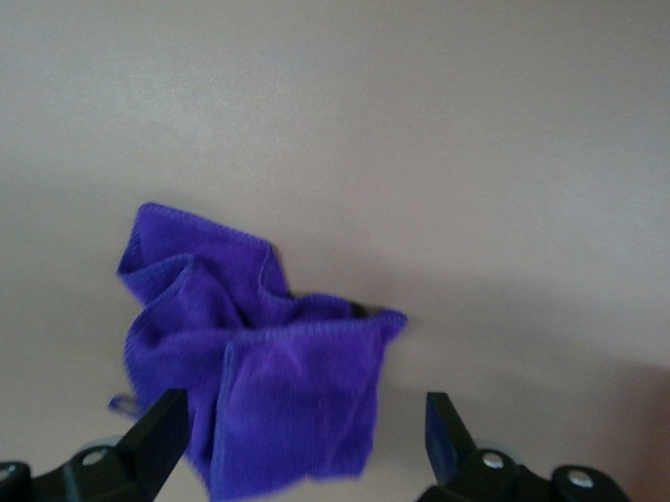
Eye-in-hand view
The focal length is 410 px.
real distance the point at (583,404) to the point at (134,32) - 0.34 m
the point at (607,93) camera range - 0.22 m
the point at (134,32) observed depth - 0.22 m
